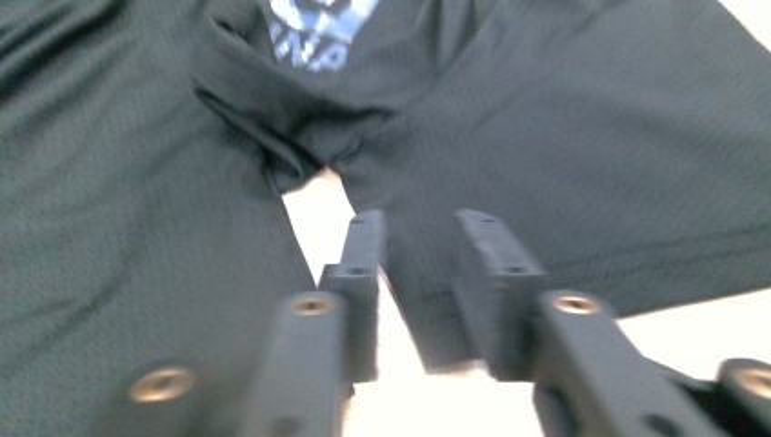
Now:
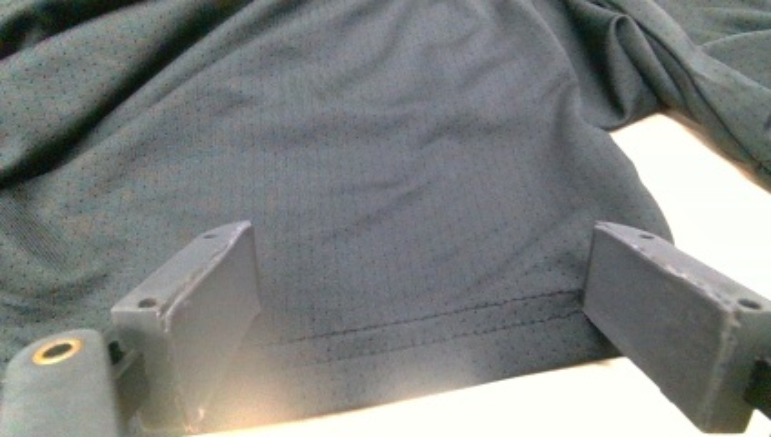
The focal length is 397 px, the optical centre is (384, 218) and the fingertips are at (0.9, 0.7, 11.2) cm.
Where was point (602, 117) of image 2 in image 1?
[284, 179]
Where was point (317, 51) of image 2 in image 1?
out of view
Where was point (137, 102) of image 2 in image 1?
out of view
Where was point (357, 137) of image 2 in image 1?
[43, 253]
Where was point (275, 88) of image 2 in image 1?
out of view
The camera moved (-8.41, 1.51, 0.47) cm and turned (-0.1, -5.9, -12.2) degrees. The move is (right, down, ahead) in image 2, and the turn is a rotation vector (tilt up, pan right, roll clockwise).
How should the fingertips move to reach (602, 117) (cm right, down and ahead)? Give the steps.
Match in image 1: (284, 179)
Lens distortion: small
Corrected for the turn = (284, 179) rotated by (0.1, 5.9, 12.2) degrees = (336, 163)
Disparity in x = 336 - 602 = -266 px
Pixels from centre = 336 - 384 = -48 px
Depth = (focal length * move right - pixels from centre * move ahead) / disparity = (397 * (-8.41) - (-48) * 0.47) / (-266) = (-3338.77 - (-22.56)) / (-266) = -3316.21 / (-266) = 12.5 cm
Right of the camera = (x - centre x) * depth / focal length = (602 - 384) * 12.5 / 397 = 6.9 cm
Down from the camera = (y - centre y) * depth / focal length = (117 - 218) * 12.5 / 397 = -3.2 cm
Offset = (right, down, depth) - fingertips = (6.9, -3.2, 12.5) - (0.9, 0.7, 11.2) = (6.0, -3.9, 1.3) cm
Between the fingers? no
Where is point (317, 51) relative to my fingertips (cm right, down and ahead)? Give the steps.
Match in image 1: out of view, so can't triangulate
Estimated depth: about 13.5 cm
Right of the camera = (x - centre x) * depth / focal length = (317 - 384) * 13.5 / 397 = -2.3 cm
Down from the camera = (y - centre y) * depth / focal length = (51 - 218) * 13.5 / 397 = -5.7 cm
Offset = (right, down, depth) - fingertips = (-2.3, -5.7, 13.5) - (0.9, 0.7, 11.2) = (-3.2, -6.4, 2.3) cm
Between the fingers? no
